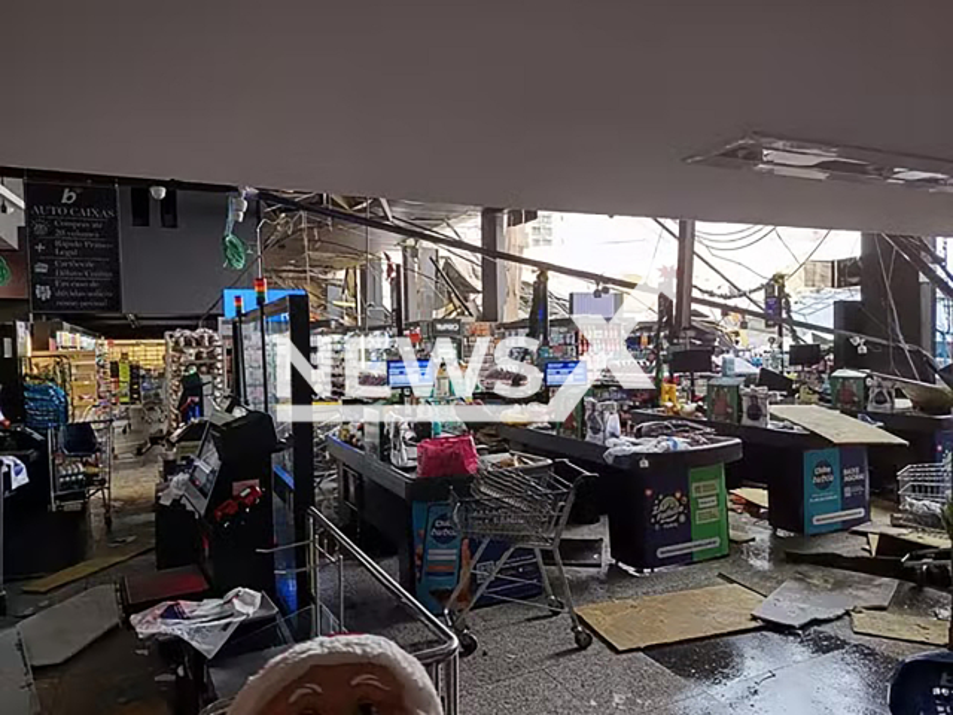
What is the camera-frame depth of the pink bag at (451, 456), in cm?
455.5
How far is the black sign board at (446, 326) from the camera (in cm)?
876.6
